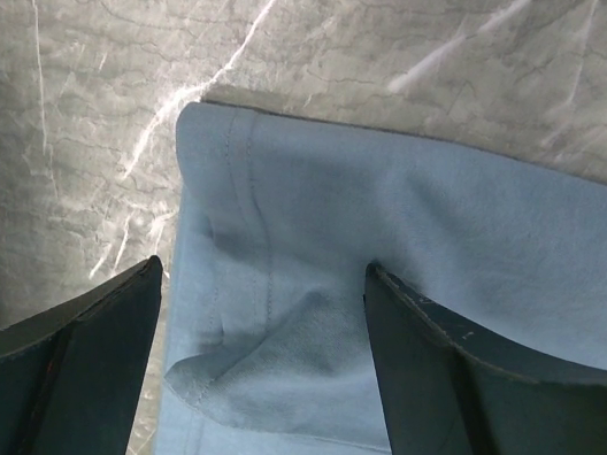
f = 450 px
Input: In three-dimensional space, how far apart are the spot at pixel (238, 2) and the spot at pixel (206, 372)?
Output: Approximately 14.2 centimetres
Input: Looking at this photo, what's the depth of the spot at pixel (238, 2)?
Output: Approximately 13.3 centimetres
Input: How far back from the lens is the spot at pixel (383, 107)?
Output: Approximately 14.0 centimetres
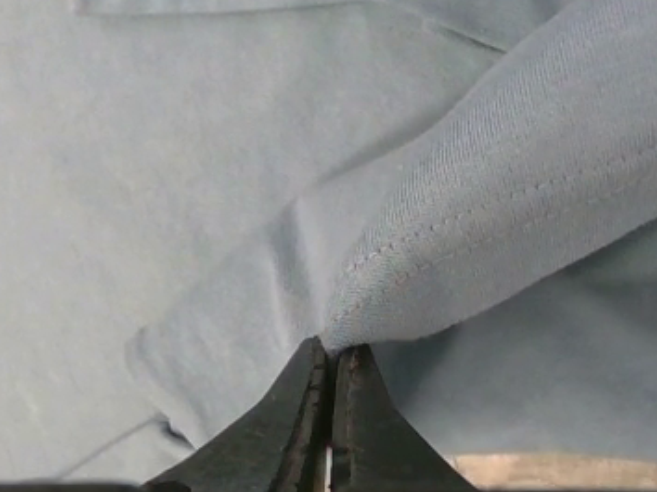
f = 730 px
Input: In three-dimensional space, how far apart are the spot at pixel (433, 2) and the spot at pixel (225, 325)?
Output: Approximately 11.3 centimetres
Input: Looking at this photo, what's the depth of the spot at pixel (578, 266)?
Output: Approximately 16.4 centimetres
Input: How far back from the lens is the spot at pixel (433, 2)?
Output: Approximately 15.2 centimetres
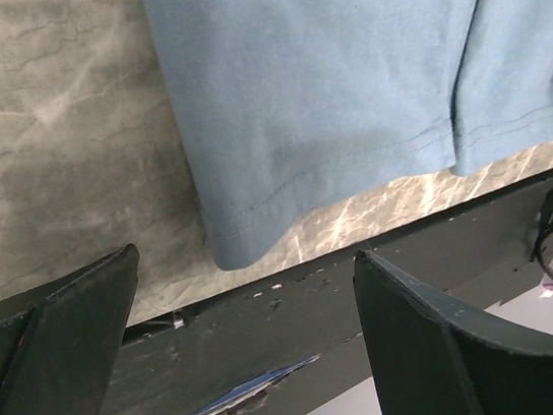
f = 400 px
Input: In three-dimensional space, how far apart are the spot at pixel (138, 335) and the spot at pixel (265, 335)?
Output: Approximately 7.0 centimetres
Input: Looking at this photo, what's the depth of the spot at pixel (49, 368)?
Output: Approximately 8.7 centimetres
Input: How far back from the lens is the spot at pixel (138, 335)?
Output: Approximately 16.7 centimetres
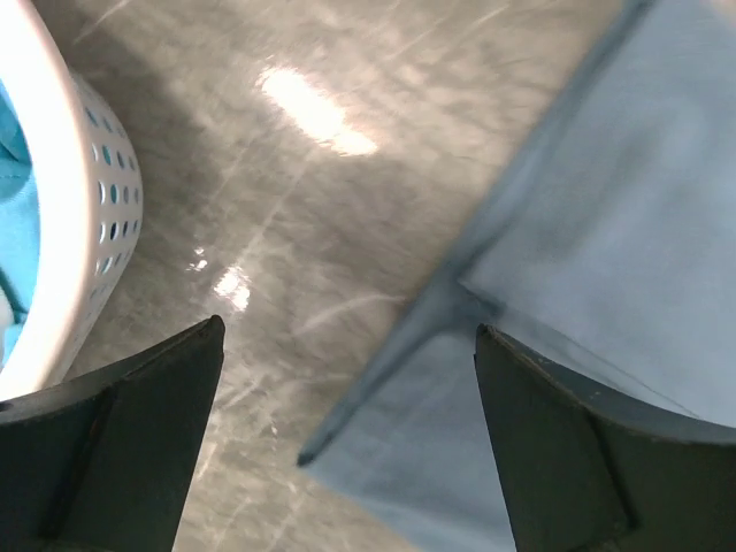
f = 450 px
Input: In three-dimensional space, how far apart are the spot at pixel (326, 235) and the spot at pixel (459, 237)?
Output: Approximately 5.5 centimetres
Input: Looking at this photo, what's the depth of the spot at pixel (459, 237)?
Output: Approximately 18.7 centimetres
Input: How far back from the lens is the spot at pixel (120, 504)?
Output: Approximately 8.9 centimetres
